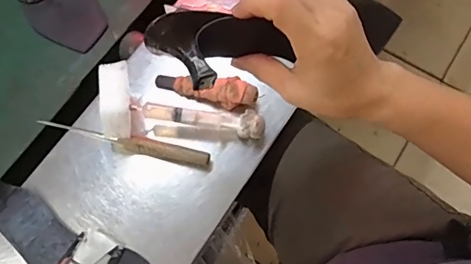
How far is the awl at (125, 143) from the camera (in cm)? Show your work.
Edge pixels: (38, 122), (210, 157)
Real size ~ 18.8 cm
Size in pixels = sqrt((210 - 38)**2 + (157 - 122)**2) = 176 px
Focal length ~ 430 px
Depth = focal length * real size / size in pixels = 430 * 18.8 / 176 = 45.9 cm
